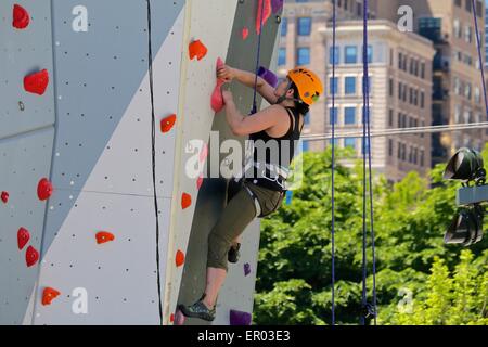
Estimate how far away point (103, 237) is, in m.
14.070
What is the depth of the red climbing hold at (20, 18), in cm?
1434.4
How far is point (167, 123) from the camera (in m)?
14.047
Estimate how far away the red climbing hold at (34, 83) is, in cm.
1422.7
